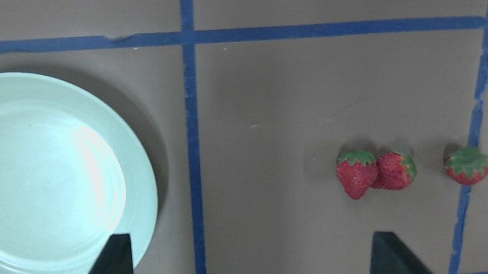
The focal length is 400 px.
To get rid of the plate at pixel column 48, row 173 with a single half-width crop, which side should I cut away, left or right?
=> left
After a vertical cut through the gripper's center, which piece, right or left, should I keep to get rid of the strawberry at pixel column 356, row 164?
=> left
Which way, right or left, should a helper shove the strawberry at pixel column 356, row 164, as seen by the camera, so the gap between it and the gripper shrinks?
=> left
